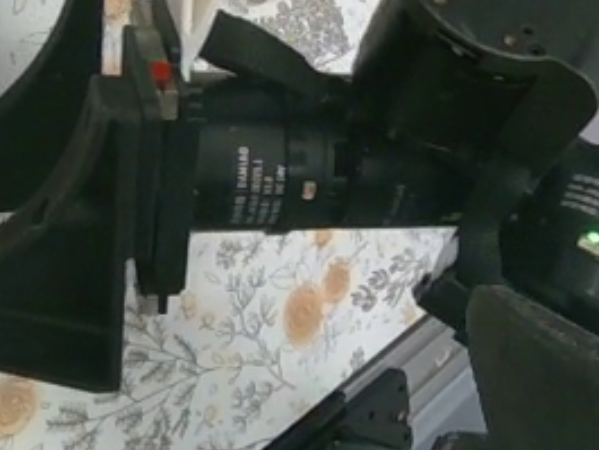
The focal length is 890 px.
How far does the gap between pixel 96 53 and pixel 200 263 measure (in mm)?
185

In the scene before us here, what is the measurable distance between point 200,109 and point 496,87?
0.083 meters

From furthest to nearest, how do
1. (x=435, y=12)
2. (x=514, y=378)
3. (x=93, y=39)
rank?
(x=93, y=39) → (x=435, y=12) → (x=514, y=378)

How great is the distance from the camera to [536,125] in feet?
0.859

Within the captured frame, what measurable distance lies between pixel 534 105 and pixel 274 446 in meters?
0.360

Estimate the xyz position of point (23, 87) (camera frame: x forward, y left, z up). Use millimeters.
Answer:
(324, 104, 52)

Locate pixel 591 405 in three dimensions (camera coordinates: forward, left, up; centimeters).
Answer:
(10.5, -3.3, -2.1)

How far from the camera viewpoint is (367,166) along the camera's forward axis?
29.9 cm

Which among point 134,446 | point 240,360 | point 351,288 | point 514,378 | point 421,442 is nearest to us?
point 514,378

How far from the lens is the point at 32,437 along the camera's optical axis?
1.327ft

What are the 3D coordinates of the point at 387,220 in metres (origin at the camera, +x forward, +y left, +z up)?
(0.318, -0.030, 0.002)

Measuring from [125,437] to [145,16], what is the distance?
9.69 inches

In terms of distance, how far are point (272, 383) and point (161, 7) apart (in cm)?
32.2

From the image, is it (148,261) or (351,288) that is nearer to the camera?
(148,261)

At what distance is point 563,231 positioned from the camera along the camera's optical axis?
0.296m

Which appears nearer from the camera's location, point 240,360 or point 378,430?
point 240,360

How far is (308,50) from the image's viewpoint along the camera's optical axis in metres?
0.550

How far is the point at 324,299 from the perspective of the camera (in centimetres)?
58.6

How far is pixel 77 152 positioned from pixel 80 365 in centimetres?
7.2

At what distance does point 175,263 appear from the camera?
28.4cm

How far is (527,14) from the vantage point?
246 millimetres

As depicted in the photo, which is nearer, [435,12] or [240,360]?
[435,12]

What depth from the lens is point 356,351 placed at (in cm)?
62.2
